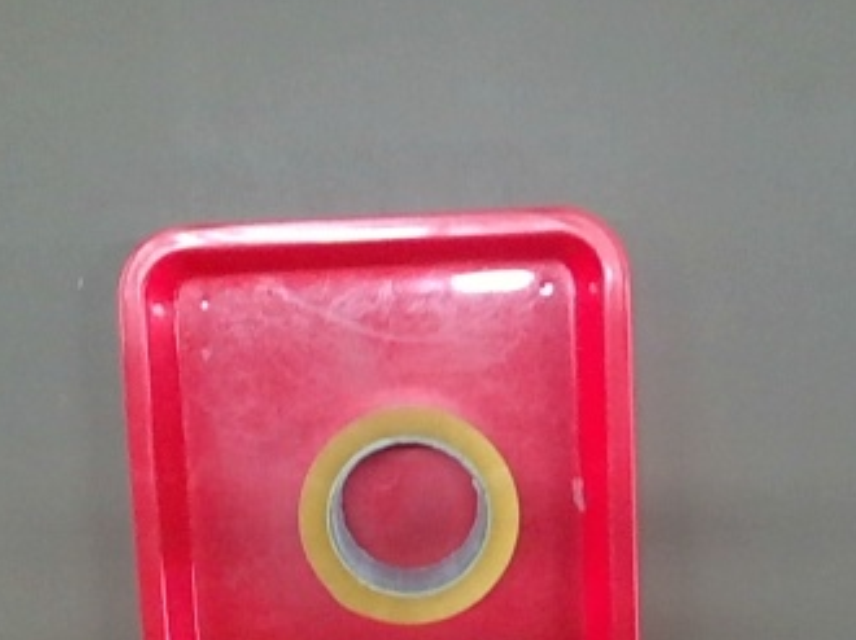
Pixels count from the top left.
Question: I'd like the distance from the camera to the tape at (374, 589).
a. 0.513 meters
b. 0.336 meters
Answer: a. 0.513 meters

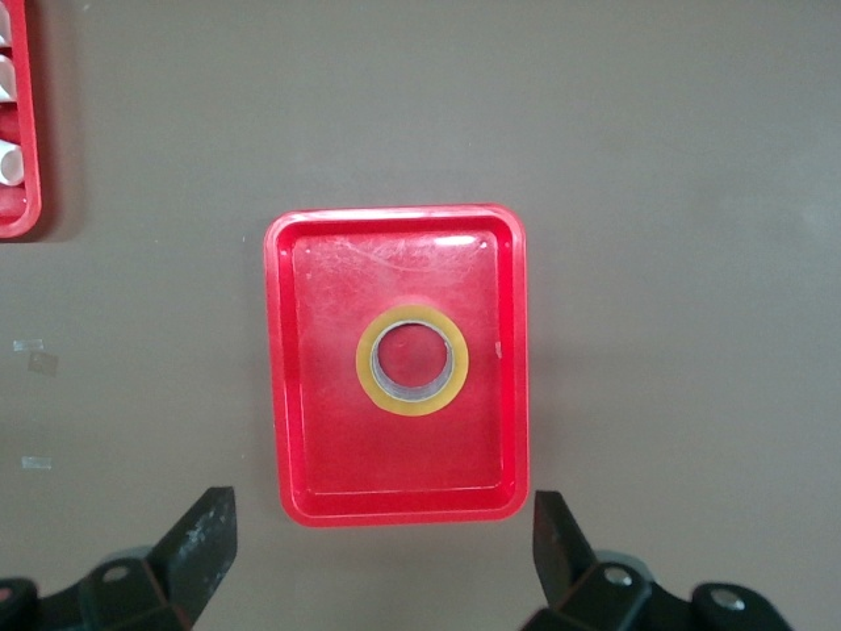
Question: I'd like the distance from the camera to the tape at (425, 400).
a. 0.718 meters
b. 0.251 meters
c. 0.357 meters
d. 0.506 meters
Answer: d. 0.506 meters

